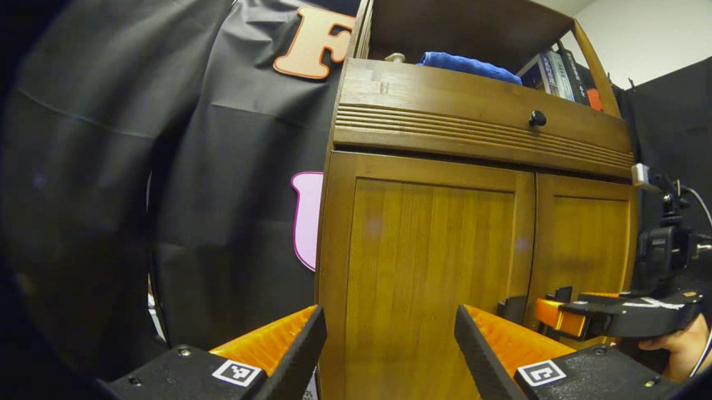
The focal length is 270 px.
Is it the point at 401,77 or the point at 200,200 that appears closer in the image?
the point at 401,77

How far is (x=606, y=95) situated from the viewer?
12.51 inches

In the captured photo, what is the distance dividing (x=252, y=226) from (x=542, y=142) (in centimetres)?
60.8

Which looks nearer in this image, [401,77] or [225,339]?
[401,77]

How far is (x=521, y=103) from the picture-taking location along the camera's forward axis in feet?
0.900

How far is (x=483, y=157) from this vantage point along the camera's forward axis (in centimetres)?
26.5

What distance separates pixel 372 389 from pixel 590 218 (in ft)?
1.264

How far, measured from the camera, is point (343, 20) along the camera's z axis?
68.7cm

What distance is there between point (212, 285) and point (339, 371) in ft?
1.429

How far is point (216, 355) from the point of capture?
7.9 centimetres

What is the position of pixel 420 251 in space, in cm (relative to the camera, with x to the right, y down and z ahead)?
(6.4, 6.0, 26.0)

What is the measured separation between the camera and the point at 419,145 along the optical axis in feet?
0.868

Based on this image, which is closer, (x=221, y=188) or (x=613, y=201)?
(x=613, y=201)

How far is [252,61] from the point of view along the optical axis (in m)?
0.606

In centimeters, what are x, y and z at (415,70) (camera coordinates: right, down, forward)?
(6.8, -17.7, 28.0)

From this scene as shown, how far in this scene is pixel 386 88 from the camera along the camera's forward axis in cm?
27.5

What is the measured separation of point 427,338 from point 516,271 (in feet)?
0.439

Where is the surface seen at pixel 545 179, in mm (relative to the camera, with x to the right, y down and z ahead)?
(227, -25, 263)

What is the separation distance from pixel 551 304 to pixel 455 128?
253 millimetres

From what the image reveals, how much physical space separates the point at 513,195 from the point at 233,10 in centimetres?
94.0

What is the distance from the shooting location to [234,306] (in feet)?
1.892
